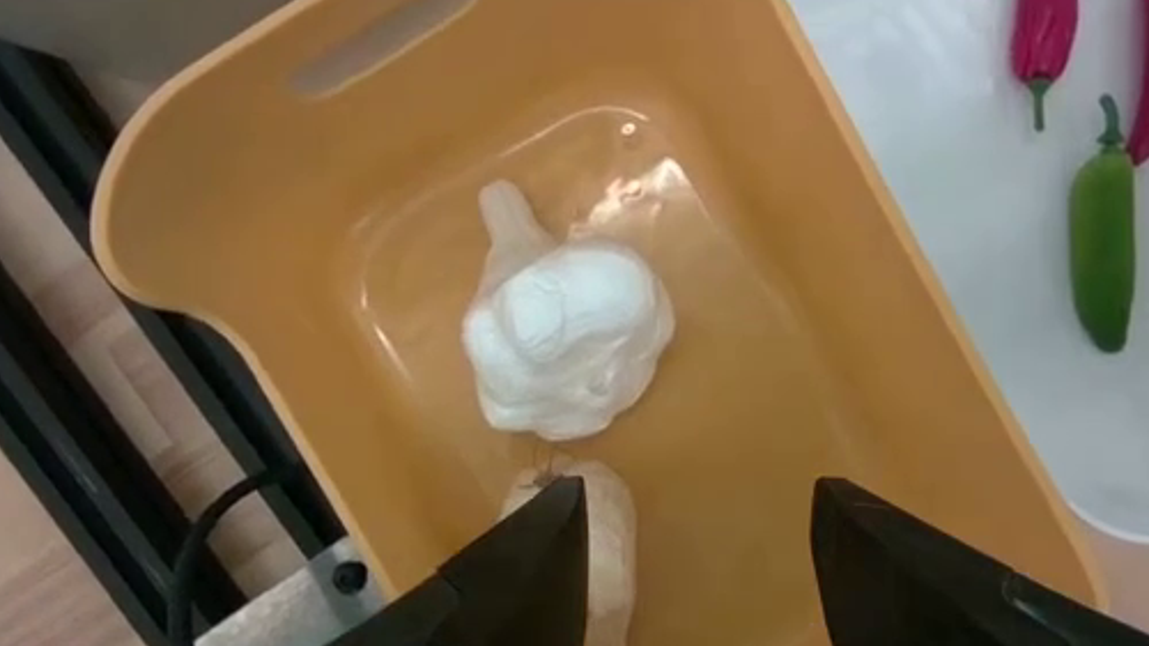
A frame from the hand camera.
How much does the green chili at (1101, 233) measure along its longest side? No need to be exact. Don't use digits.
Seven centimetres.

